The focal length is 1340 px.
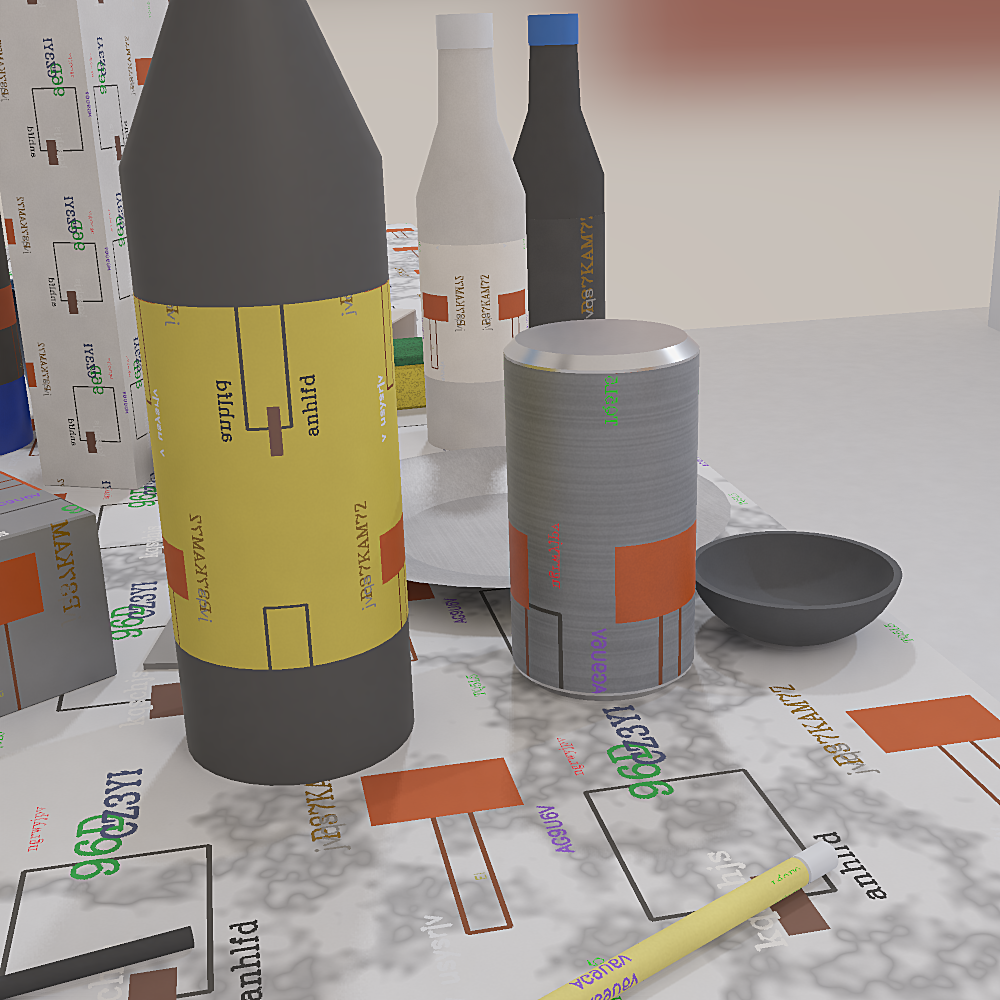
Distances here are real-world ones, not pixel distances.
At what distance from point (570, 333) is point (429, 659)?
0.13 metres

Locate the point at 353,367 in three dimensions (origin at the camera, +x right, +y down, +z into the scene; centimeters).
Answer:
(-4.2, -3.8, 38.7)

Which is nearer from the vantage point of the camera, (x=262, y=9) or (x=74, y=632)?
(x=262, y=9)

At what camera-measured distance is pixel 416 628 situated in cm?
52.6

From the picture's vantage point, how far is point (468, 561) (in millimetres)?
581

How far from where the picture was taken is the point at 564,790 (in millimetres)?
409

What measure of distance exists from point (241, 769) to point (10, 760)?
8.1 cm

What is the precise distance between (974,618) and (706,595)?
238.2cm

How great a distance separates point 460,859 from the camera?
37.6 centimetres

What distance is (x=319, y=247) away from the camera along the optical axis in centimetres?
37.0

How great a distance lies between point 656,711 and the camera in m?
0.46

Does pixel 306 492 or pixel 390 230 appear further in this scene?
pixel 390 230

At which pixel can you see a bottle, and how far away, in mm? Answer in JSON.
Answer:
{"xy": [560, 182], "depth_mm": 796}

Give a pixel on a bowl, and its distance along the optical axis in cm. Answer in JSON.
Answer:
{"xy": [796, 582], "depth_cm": 53.8}

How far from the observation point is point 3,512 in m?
0.48

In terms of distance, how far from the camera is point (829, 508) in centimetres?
334.7

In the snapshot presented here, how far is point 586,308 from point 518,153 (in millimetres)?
102

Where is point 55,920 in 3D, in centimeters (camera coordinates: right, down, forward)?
(-11.8, 11.2, 35.5)

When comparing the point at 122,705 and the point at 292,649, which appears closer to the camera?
the point at 292,649
